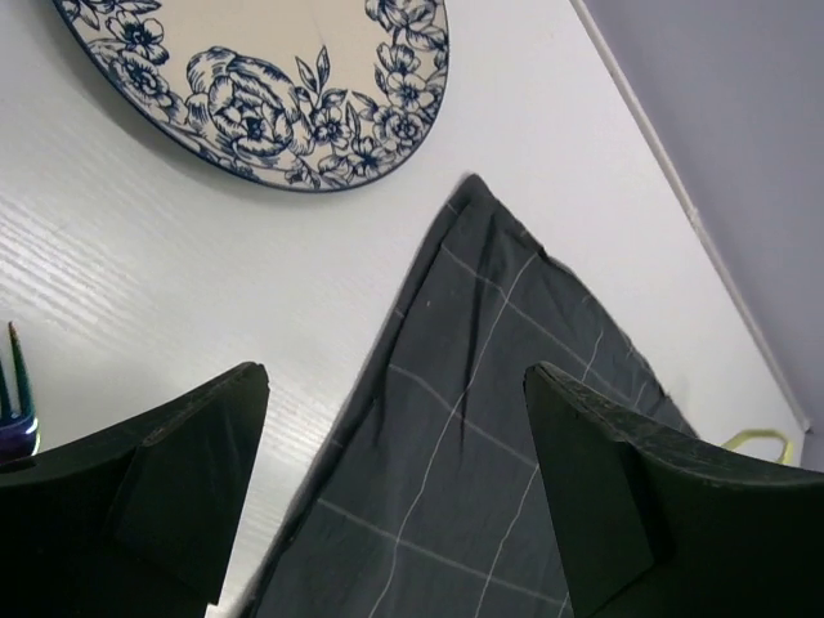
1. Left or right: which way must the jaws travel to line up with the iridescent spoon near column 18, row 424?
Left
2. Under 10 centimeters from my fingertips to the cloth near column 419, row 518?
No
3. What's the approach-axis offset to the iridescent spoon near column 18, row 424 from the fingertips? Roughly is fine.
Approx. 0.01 meters
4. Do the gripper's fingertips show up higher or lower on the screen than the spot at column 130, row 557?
Higher
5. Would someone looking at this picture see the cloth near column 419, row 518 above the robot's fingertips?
No
